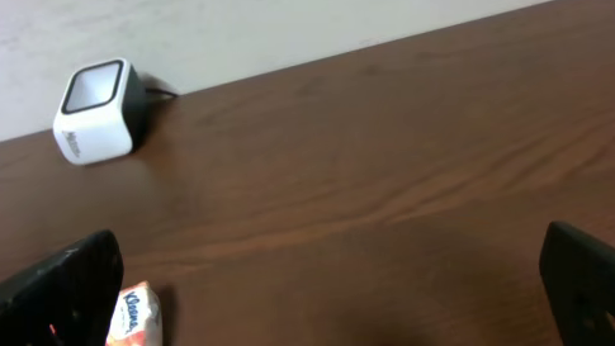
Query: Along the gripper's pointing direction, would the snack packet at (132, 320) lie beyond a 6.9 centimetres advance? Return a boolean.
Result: true
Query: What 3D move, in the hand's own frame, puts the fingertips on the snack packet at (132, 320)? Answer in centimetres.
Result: 12.3 to the left; 15.4 down; 10.9 forward
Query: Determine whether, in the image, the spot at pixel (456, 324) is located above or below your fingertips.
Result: below
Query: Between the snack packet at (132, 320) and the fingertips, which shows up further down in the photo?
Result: the snack packet at (132, 320)
